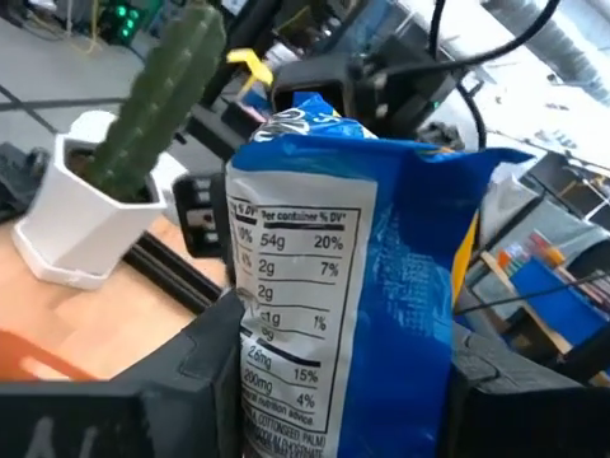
Length of the straight line joining the surface at (47, 191) and the surface at (379, 82) in inches? Tell me briefly.
Approximately 14.4 inches.
nearer the camera? the surface at (118, 84) or the surface at (379, 82)
Tell me briefly.
Closer: the surface at (379, 82)
how about the surface at (436, 398), is it farther than 2 inches from the camera
Yes
